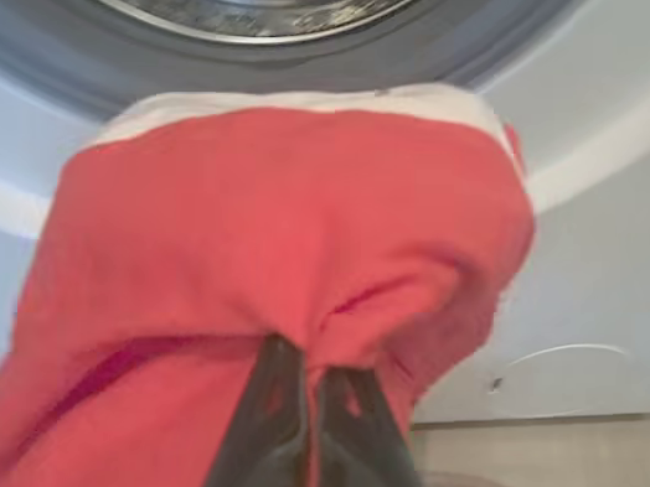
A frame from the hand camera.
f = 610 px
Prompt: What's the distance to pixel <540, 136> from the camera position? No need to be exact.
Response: 31cm

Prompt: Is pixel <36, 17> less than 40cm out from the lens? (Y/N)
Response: Y

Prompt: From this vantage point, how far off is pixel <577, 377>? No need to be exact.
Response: 45cm

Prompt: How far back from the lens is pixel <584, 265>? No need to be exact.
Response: 36cm

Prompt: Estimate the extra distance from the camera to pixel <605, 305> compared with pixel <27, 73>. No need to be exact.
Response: 11cm

